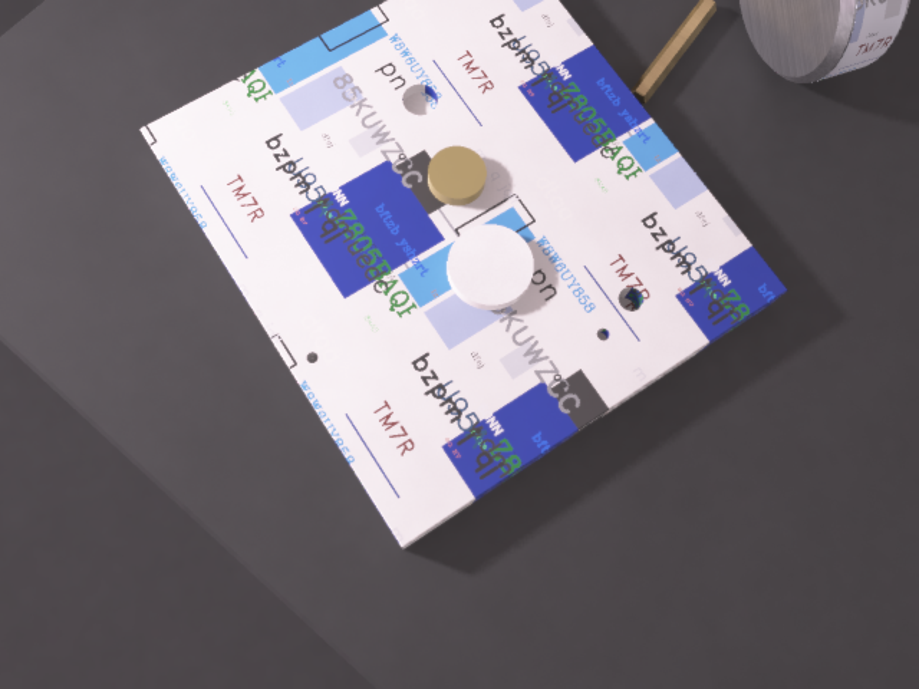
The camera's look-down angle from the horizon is 74 deg.
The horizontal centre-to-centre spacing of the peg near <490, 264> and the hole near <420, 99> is 88 millimeters.
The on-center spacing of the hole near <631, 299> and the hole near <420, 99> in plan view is 132 millimeters.
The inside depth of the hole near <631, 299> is 14 millimeters.
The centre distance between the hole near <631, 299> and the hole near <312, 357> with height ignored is 138 millimeters.
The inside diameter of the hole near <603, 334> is 6 millimeters.
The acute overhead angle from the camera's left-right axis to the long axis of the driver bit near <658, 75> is 54 deg.
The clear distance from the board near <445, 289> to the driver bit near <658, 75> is 7 millimeters.
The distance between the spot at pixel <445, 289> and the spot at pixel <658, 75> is 154 millimeters.
